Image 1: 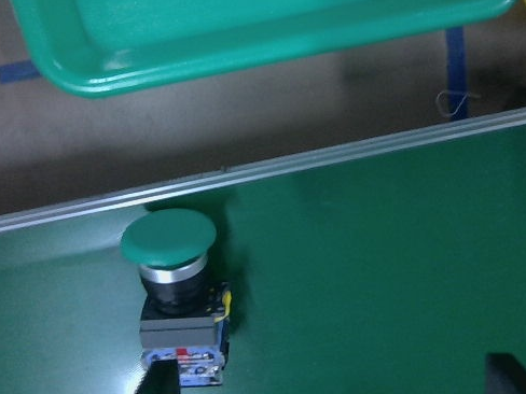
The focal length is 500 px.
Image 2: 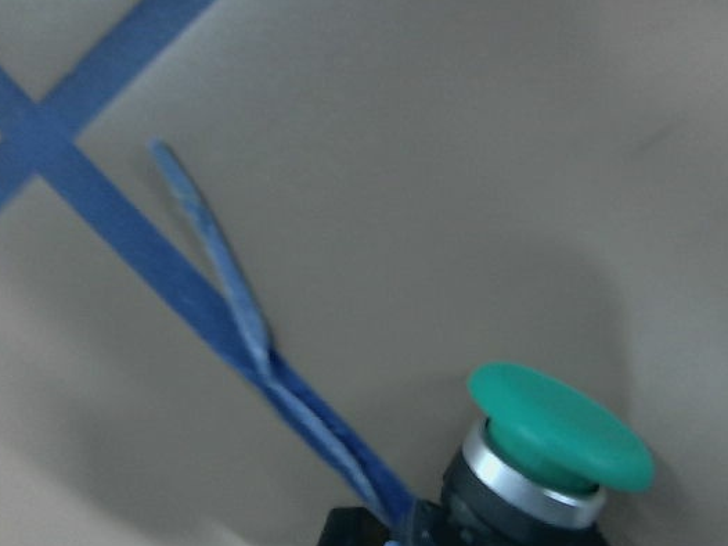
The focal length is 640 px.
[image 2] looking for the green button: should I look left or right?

Right.

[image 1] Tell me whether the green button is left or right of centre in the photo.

Left.

